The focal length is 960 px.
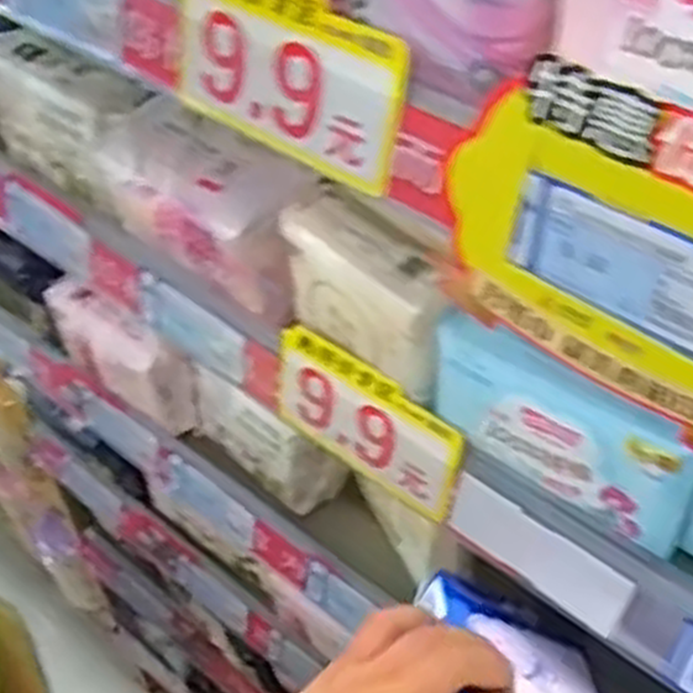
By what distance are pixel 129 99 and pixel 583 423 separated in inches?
12.85

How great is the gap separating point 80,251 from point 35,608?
3.553 ft

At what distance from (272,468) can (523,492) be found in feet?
0.901

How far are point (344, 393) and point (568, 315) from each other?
205 millimetres

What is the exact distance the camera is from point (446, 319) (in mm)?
442

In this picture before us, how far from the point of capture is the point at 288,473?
690 mm

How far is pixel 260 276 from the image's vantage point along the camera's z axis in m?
0.519

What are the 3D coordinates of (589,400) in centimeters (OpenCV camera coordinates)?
(10.3, 2.3, 40.5)

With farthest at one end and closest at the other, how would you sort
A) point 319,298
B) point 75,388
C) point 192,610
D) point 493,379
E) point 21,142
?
1. point 192,610
2. point 75,388
3. point 21,142
4. point 319,298
5. point 493,379

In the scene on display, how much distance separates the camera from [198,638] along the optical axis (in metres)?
1.103

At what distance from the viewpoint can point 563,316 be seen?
1.092 ft

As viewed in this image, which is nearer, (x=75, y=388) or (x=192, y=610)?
(x=75, y=388)

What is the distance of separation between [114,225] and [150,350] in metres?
0.143

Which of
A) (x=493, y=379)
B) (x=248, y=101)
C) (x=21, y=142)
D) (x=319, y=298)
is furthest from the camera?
(x=21, y=142)

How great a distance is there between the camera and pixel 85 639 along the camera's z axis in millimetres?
1582

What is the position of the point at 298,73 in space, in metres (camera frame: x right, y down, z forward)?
(-0.019, -0.108, 0.379)

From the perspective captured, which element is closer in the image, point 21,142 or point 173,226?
point 173,226

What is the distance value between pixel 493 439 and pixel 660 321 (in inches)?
6.29

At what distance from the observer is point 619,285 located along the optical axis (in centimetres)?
31.7

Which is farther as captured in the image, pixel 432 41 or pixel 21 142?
pixel 21 142

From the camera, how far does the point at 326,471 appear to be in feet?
2.316

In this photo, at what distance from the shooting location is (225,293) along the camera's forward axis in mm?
543

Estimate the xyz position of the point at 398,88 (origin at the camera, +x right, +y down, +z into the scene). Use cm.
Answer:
(1.9, -9.4, 34.8)
